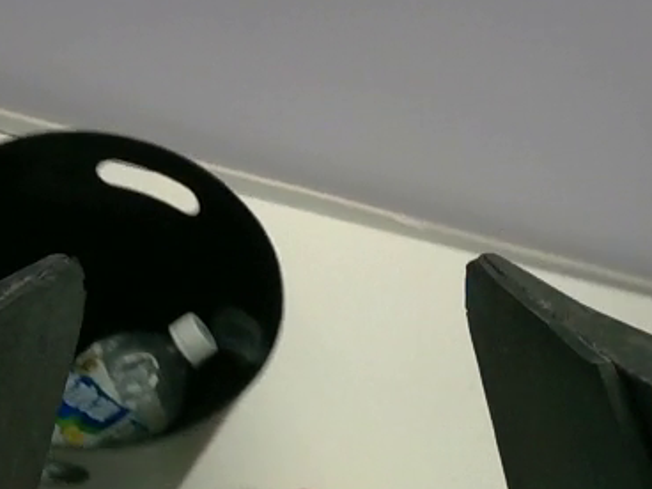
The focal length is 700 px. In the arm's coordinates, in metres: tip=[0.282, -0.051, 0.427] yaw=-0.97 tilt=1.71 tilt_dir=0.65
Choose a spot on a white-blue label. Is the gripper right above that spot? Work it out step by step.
White-blue label: pixel (93, 404)
Spot straight below the gripper: below the picture
Offset right in the picture ~ -0.022 m
Offset up in the picture ~ 0.122 m
Picture right, in the arm's axes = (cos(yaw), sin(yaw)) = (cos(-0.97), sin(-0.97)) = (0.565, -0.825)
Picture up, in the arm's axes = (-sin(yaw), cos(yaw)) = (0.825, 0.565)
Move = offset right * picture right + offset up * picture up = -0.022 * (0.565, -0.825) + 0.122 * (0.825, 0.565) = (0.088, 0.087) m
Goal = tip + move = (0.282, -0.051) + (0.088, 0.087) = (0.370, 0.036) m
Distance to move = sqrt(0.088**2 + 0.087**2) = 0.124 m
Lined up (within 0.02 m)? 0.124 >= 0.02, so no
